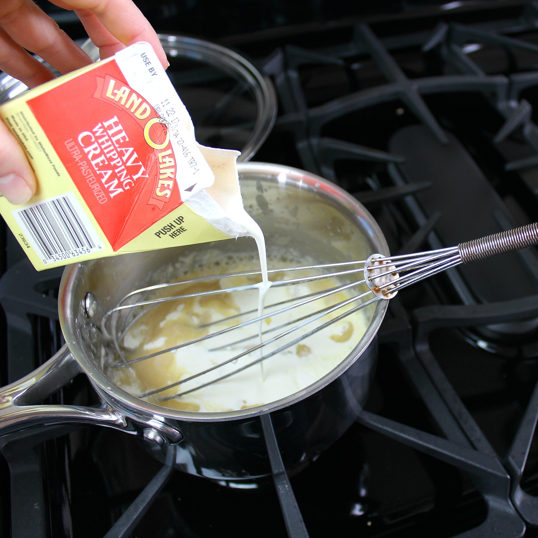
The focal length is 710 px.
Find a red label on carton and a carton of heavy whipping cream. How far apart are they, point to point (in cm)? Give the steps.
Red label on carton: at (111, 150), depth: about 28.1 cm
Carton of heavy whipping cream: at (109, 164), depth: about 28.2 cm
Offset in the image plane: about 0.5 cm
Depth offset = 28.2 - 28.1 = 0.1 cm
Total distance = sqrt(offset in the image plane^2 + depth offset^2) = sqrt(0.5^2 + 0.1^2) = 0.5 cm
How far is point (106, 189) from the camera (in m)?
0.284
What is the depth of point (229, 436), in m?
0.296
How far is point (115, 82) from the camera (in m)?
0.277
